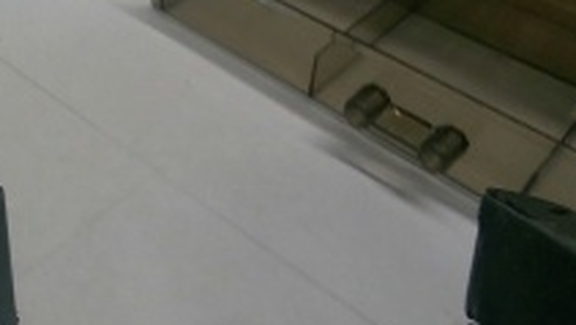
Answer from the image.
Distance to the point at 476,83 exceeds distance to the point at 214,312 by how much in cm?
approx. 7.3 cm

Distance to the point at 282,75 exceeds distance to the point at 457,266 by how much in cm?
approx. 4.0 cm

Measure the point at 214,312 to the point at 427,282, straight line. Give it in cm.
approx. 5.7 cm

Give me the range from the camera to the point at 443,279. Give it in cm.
approx. 16.5 cm

